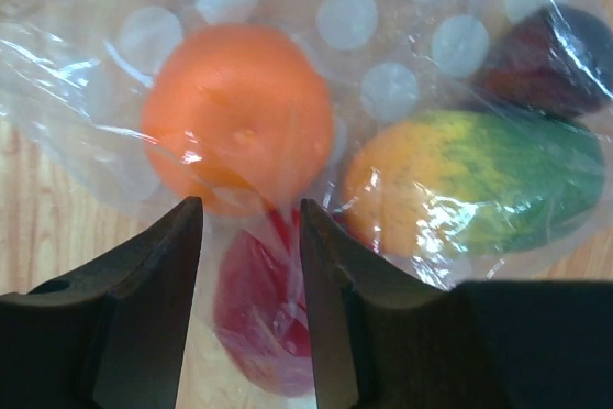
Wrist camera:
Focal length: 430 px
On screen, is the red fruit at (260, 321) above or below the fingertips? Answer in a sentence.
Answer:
The red fruit at (260, 321) appears below the fingertips in the frame.
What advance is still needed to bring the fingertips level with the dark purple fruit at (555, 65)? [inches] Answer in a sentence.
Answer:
The approach depth from the fingertips to the dark purple fruit at (555, 65) is about 3.2 inches.
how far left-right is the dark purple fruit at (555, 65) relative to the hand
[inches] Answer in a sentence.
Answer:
The lateral offset of the dark purple fruit at (555, 65) from the gripper fingertips is 5.7 inches to the right.
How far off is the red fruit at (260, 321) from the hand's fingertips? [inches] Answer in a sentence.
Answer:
The separation between the fingertips and the red fruit at (260, 321) measures 1.9 inches.
